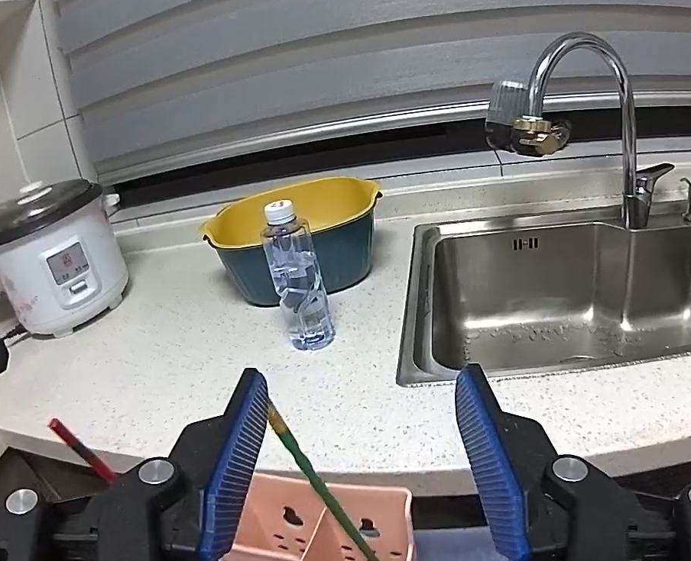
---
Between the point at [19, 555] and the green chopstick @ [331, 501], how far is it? approximately 257 millimeters
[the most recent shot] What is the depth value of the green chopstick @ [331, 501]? approximately 289 millimeters
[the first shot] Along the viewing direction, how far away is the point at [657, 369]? approximately 404 millimeters
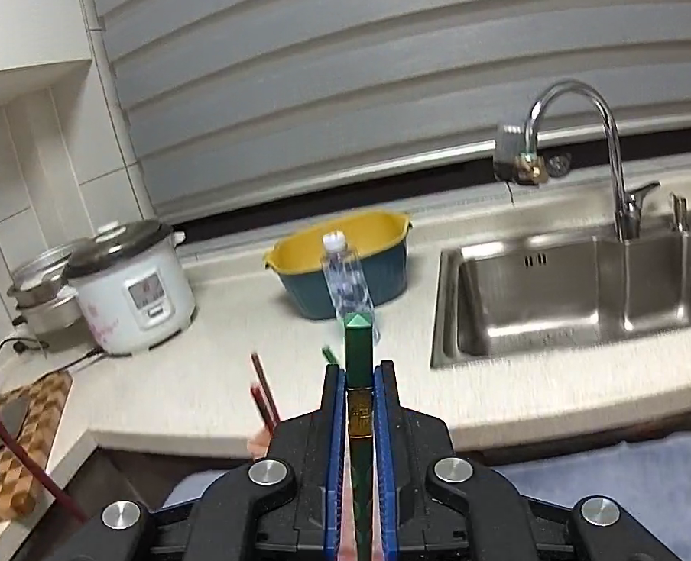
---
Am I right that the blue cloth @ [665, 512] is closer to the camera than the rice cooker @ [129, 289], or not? yes
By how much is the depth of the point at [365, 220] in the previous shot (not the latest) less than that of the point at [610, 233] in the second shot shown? 224 millimeters
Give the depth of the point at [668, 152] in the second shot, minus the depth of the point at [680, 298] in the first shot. 184 millimeters
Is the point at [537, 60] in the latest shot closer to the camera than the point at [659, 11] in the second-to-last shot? no
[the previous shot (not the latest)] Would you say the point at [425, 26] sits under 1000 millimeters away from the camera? yes
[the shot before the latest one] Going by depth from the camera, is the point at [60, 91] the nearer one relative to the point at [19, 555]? no
